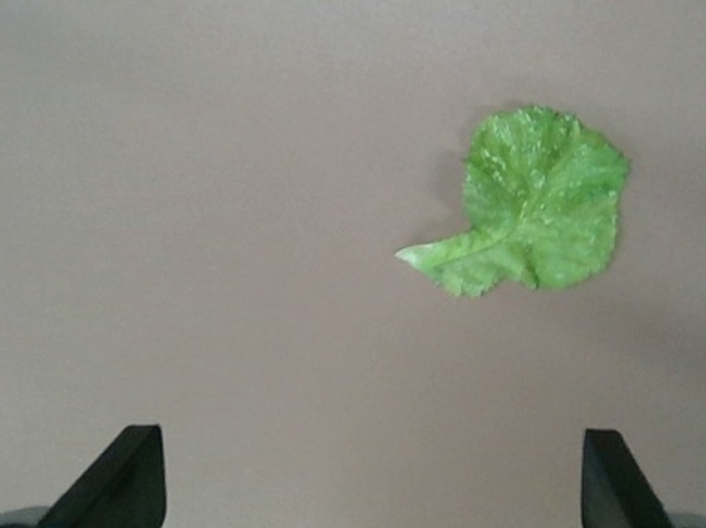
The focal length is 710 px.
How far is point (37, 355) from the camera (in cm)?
60.5
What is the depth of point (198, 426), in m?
0.591
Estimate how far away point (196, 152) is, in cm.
54.3
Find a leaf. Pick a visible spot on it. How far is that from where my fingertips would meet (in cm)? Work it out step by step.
Where the fingertips would meet: at (372, 469), depth ≈ 16.4 cm
Leaf: at (544, 176), depth ≈ 49.3 cm
Forward = object depth - fingertip depth = 49.3 - 16.4 = 32.9 cm
Right of the fingertips ≈ 9.8 cm
Down from the fingertips ≈ -8.0 cm
Distance = √(forward² + right² + down²) = √(32.9² + 9.8² + (-8.0)²) = 35.2 cm
